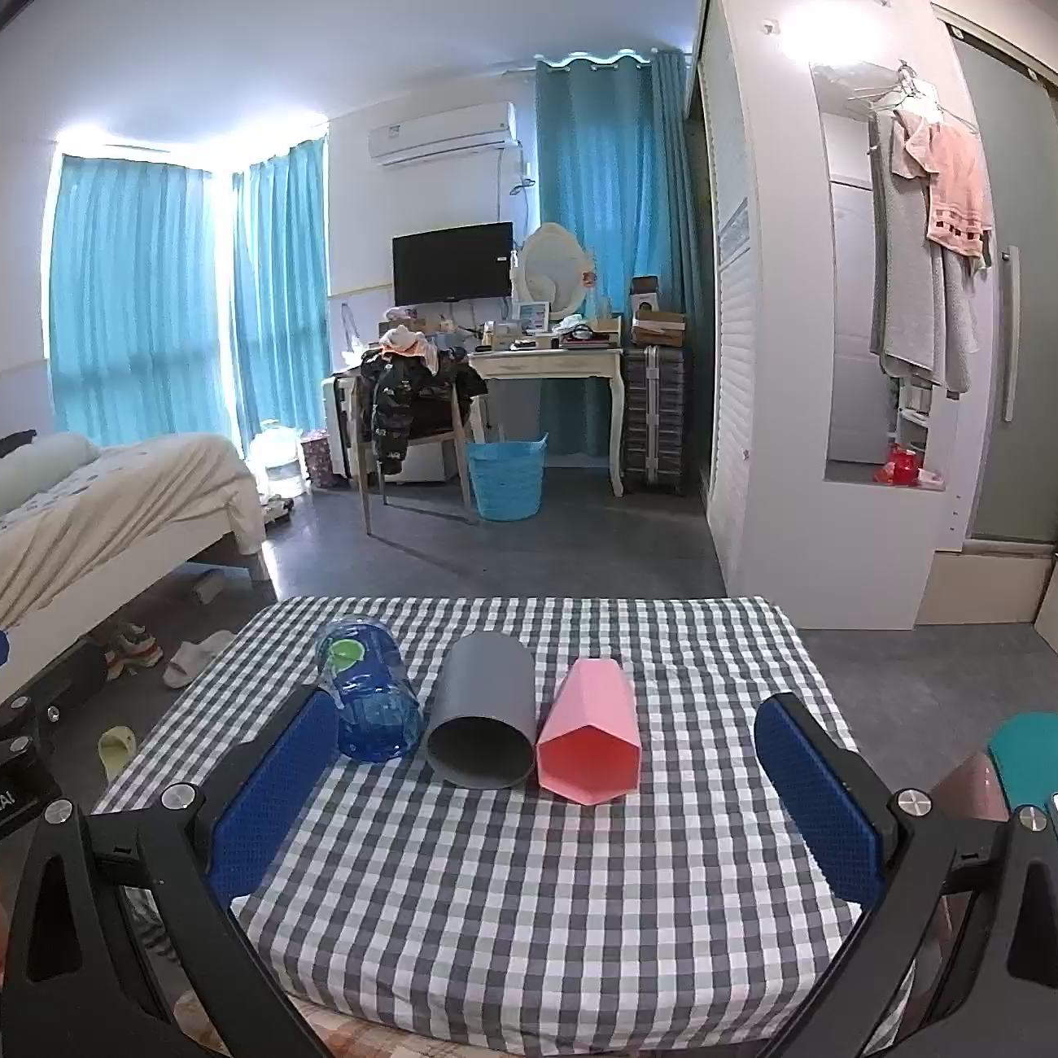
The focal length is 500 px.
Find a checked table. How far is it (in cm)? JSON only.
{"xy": [509, 878], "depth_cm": 24.1}
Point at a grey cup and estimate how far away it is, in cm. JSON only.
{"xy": [482, 713], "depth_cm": 28.1}
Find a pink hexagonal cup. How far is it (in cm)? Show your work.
Position in the image: (590, 732)
Endpoints: (539, 732), (639, 732)
Size in the image = 639 - 539 = 100 px
Actual size ≈ 5.9 cm
Depth = focal length * actual size / size in the image = 500 * 5.9 / 100 = 29.5 cm
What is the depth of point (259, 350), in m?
3.050
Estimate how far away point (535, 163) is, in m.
2.184
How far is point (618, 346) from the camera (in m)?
2.207
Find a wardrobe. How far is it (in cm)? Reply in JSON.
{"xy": [777, 406], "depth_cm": 106.7}
